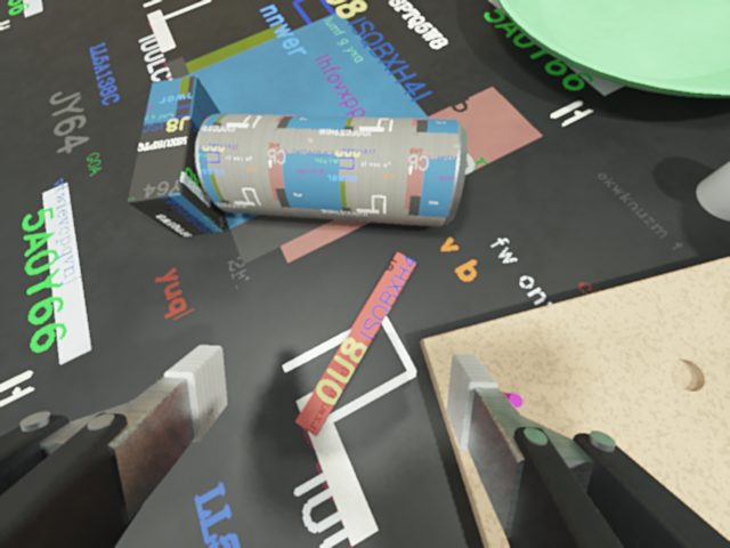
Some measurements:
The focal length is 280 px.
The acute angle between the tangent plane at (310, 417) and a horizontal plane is 0°.
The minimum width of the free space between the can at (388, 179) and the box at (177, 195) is 0.3 in.
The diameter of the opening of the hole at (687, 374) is 0.5 in.
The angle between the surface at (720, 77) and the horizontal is 21°.
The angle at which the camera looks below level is 70°.
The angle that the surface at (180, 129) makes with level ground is 0°.
